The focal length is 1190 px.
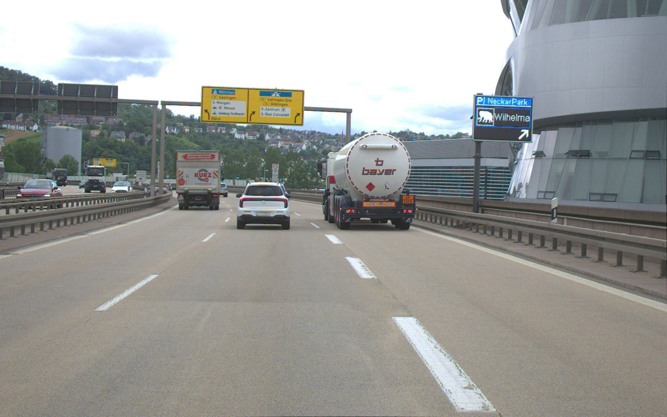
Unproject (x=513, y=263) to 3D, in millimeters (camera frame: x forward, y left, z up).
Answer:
(23585, -3610, -1171)

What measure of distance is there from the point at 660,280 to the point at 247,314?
306 inches

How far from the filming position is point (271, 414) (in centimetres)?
804

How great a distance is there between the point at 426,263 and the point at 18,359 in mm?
14155

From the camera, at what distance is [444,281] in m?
19.3

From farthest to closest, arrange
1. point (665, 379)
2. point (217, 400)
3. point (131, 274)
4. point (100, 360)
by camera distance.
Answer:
point (131, 274), point (100, 360), point (665, 379), point (217, 400)

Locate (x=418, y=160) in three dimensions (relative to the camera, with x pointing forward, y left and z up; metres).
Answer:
(40.37, -2.95, 1.49)

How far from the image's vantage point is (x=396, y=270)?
70.7 ft

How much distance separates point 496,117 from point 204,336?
30881 millimetres

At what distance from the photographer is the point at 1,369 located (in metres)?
9.75

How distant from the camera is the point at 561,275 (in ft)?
67.4

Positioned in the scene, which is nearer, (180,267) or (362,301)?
(362,301)

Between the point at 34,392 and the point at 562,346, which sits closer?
the point at 34,392

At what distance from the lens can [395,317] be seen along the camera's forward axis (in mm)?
13991

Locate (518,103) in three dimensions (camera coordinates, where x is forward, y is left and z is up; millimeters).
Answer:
(41708, -6571, 3523)

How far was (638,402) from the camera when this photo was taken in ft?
28.0

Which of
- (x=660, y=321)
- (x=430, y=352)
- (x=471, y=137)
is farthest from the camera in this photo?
(x=471, y=137)

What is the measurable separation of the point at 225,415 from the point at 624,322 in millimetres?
6967

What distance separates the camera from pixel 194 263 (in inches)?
897

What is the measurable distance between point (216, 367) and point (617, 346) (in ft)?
13.2

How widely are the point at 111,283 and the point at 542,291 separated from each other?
6512 mm

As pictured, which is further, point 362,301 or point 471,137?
point 471,137

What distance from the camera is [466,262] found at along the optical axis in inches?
936
